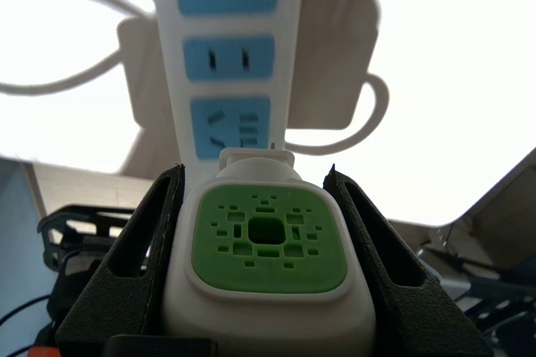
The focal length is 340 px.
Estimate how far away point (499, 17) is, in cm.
14.5
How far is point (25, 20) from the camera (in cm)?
14.5
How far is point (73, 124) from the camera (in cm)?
18.4
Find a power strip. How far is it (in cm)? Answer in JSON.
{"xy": [228, 37], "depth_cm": 12.1}
